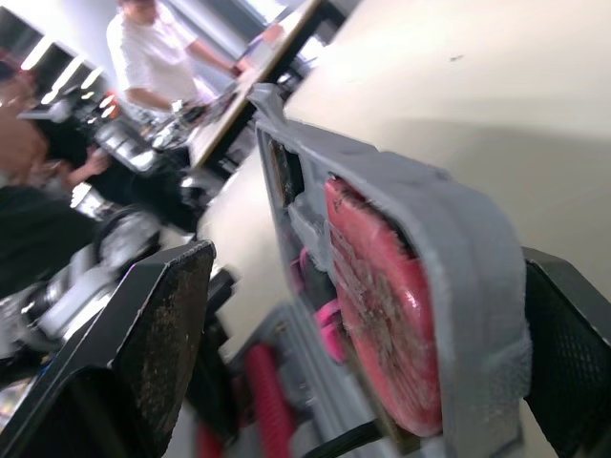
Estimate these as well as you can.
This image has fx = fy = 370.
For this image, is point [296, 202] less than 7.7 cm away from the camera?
No.
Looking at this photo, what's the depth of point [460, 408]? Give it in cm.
I'd say 6.1 cm.
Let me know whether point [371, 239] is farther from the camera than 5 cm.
Yes.
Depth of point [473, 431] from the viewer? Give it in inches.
Its depth is about 2.5 in.
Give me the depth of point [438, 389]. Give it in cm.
6.1 cm.
